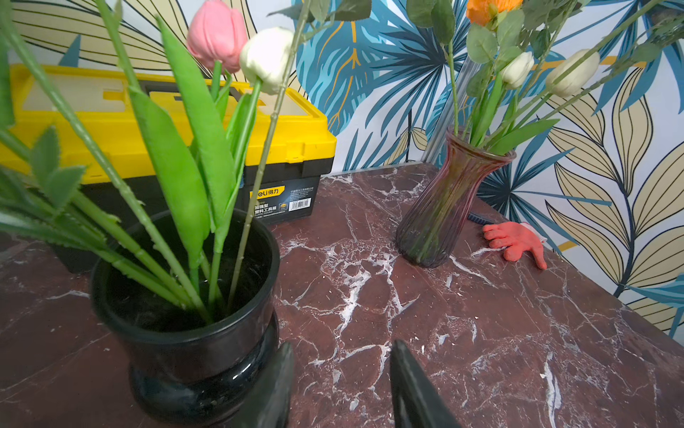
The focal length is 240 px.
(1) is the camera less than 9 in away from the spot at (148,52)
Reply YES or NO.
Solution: NO
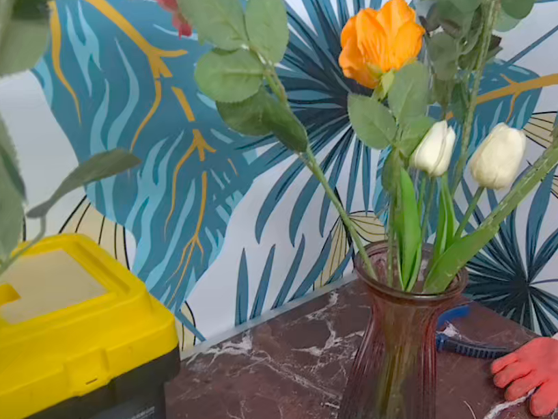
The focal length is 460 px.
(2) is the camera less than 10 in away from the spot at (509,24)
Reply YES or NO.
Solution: NO
